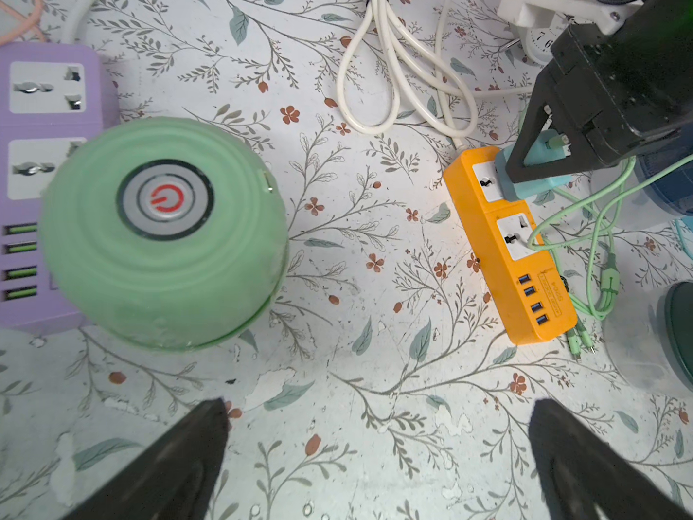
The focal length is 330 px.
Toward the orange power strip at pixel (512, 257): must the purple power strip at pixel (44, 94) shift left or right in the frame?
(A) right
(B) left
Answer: A
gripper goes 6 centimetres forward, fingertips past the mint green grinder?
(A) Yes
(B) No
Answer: A
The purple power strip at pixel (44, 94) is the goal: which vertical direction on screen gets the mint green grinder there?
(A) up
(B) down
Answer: A
